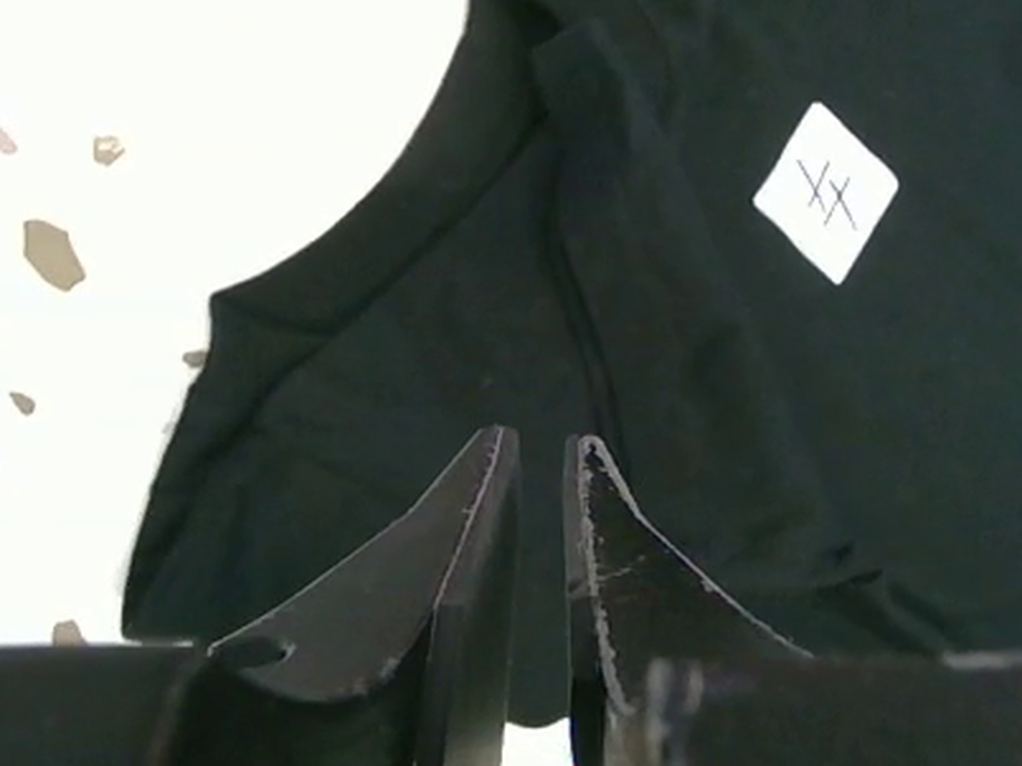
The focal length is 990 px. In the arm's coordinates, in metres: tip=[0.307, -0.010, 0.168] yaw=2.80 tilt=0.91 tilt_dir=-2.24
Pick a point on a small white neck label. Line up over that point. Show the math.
Small white neck label: at (827, 191)
Where the gripper would land: (354, 375)
Gap right in the image ≈ 0.172 m
Gap up in the image ≈ 0.062 m
Image right, in the arm's axes = (cos(yaw), sin(yaw)) = (cos(2.80), sin(2.80)) = (-0.942, 0.335)
Image up, in the arm's axes = (-sin(yaw), cos(yaw)) = (-0.335, -0.942)
Move = gap right × image right + gap up × image up = 0.172 × (-0.942, 0.335) + 0.062 × (-0.335, -0.942) = (-0.183, -0.001) m
New position = tip + move = (0.307, -0.010) + (-0.183, -0.001) = (0.124, -0.011) m
Length of the move = √((-0.183)² + (-0.001)²) = 0.183 m
Already lined up (within 0.02 m)? 0.183 ≥ 0.02, so no
